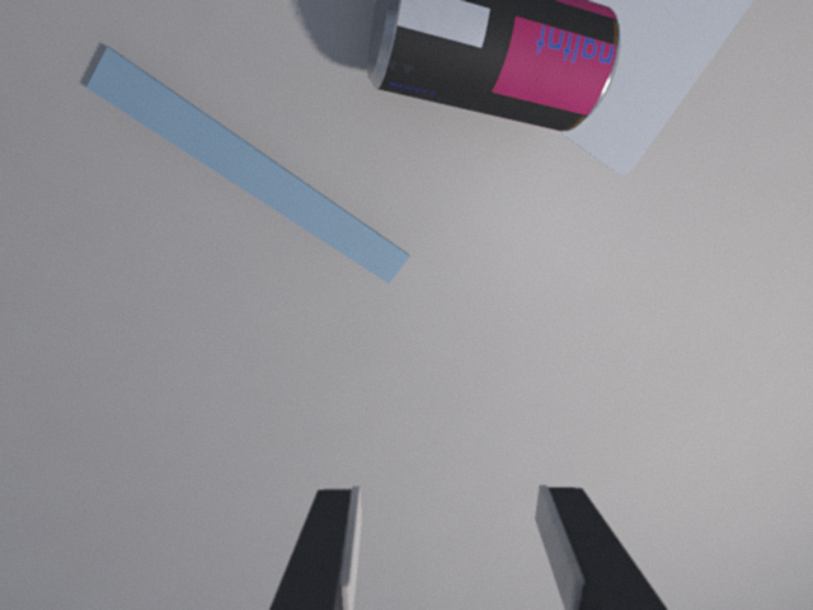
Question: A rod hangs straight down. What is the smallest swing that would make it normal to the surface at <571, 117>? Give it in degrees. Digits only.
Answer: 50

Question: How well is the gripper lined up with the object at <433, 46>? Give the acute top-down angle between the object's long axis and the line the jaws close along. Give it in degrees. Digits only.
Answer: 12

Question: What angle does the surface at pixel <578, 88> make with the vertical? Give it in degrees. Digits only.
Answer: 71

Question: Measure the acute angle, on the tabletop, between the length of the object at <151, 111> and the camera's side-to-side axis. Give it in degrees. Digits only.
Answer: 38

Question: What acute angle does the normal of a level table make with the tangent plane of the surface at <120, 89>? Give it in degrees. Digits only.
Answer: 90

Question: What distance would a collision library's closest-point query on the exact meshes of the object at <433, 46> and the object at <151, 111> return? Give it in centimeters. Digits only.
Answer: 7

